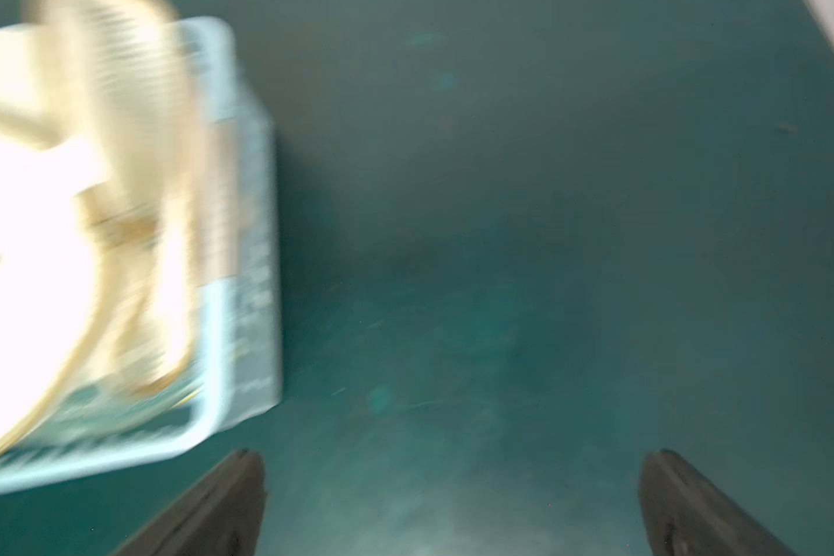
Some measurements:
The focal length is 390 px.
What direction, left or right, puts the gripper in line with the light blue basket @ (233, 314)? Pretty sure it's left.
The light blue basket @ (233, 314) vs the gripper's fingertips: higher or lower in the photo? The light blue basket @ (233, 314) is higher in the photo.
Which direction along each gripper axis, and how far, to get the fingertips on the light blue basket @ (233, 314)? It's 10.9 centimeters left, 2.6 centimeters down and 9.8 centimeters forward in the gripper's frame.
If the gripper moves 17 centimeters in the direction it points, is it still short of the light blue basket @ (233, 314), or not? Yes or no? No.
